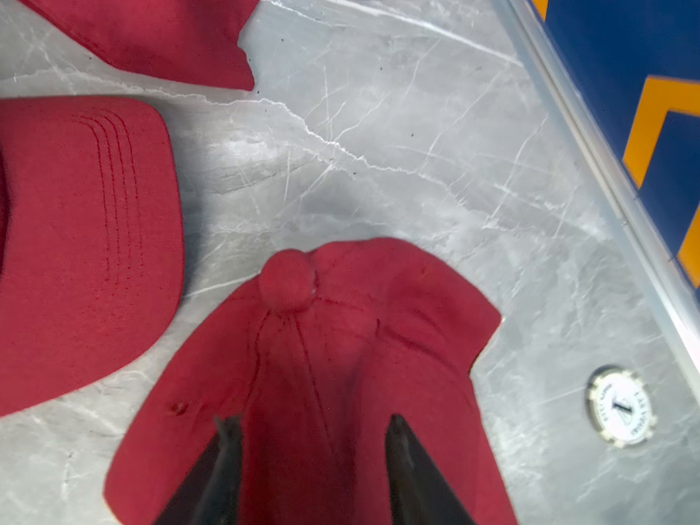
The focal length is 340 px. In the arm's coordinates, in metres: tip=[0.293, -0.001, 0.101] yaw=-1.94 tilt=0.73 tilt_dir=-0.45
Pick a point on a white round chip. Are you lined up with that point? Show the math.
White round chip: at (621, 406)
Spot straight below the gripper: (303, 388)
Error right in the image ≈ 0.184 m
Error up in the image ≈ -0.010 m
Image right, in the arm's axes = (cos(yaw), sin(yaw)) = (cos(-1.94), sin(-1.94)) = (-0.361, -0.933)
Image up, in the arm's axes = (-sin(yaw), cos(yaw)) = (0.933, -0.361)
Move = error right * image right + error up * image up = 0.184 * (-0.361, -0.933) + (-0.010) * (0.933, -0.361) = (-0.076, -0.168) m
Goal = tip + move = (0.293, -0.001) + (-0.076, -0.168) = (0.217, -0.169) m
Distance to move = sqrt((-0.076)^2 + (-0.168)^2) = 0.184 m
Lined up (within 0.02 m)? 0.184 >= 0.02, so no
